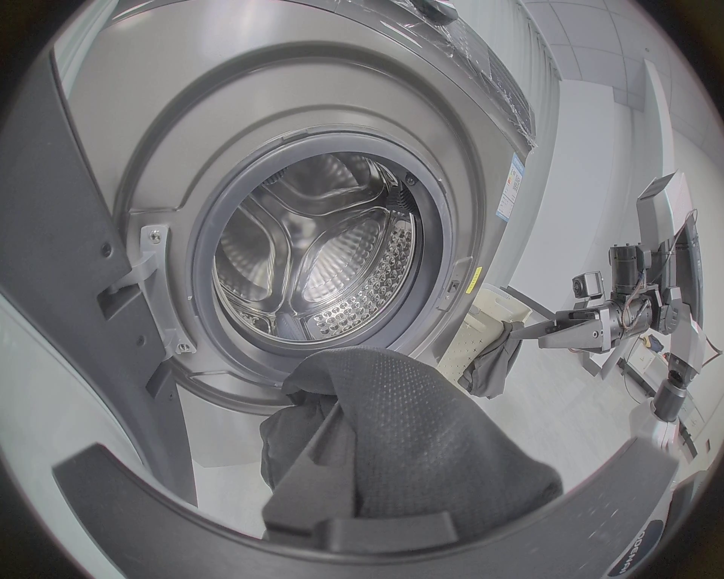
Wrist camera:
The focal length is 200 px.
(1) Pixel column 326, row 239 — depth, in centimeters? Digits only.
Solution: 47.6
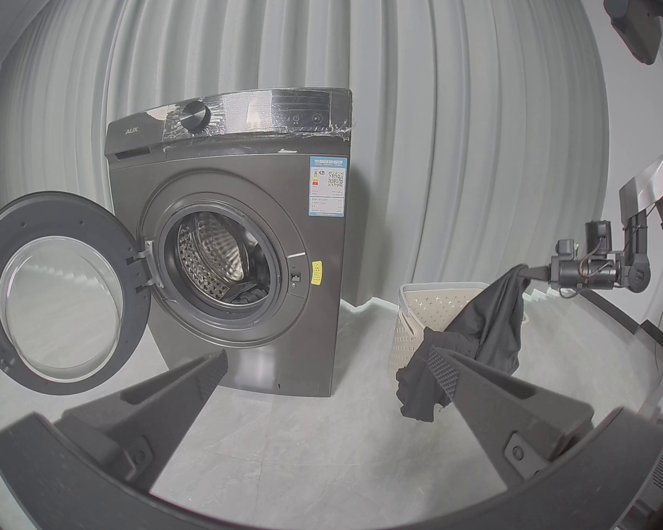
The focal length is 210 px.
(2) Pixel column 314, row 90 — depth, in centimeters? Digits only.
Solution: 30.4
